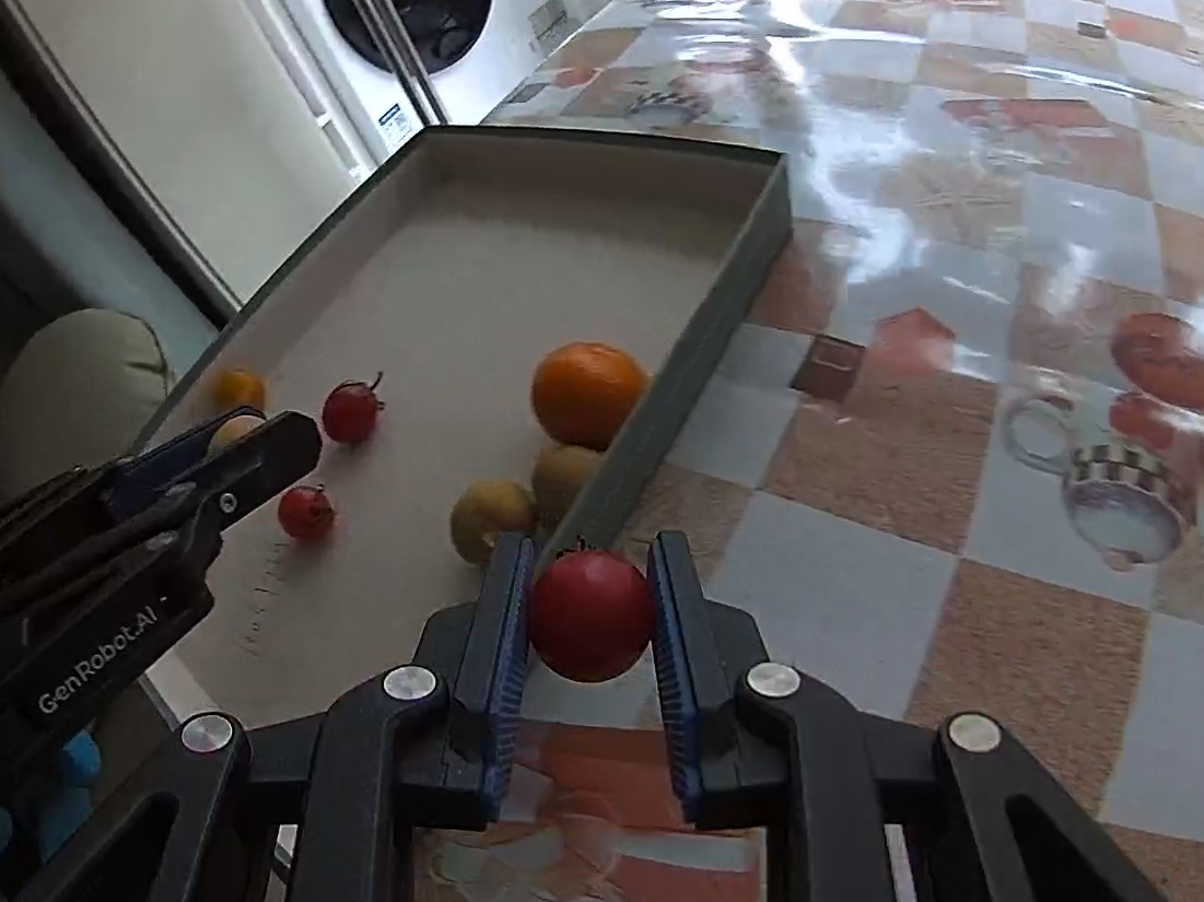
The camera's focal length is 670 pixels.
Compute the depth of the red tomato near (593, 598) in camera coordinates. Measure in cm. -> 10.2 centimeters
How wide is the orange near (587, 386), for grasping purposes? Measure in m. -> 0.032 meters
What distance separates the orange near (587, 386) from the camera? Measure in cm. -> 20.2 centimeters
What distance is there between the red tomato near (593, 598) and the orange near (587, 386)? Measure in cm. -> 10.5 centimeters
